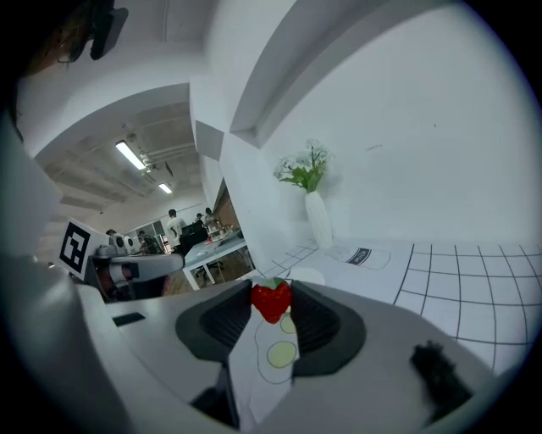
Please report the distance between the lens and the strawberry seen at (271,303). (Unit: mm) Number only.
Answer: 89
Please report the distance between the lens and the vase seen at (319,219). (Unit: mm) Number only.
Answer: 417
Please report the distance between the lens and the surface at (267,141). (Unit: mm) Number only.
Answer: 682
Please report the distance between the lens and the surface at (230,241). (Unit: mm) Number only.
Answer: 1237
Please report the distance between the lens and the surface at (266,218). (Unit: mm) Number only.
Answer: 764
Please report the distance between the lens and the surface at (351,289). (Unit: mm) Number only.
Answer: 225
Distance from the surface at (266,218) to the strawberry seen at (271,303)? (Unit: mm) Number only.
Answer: 679
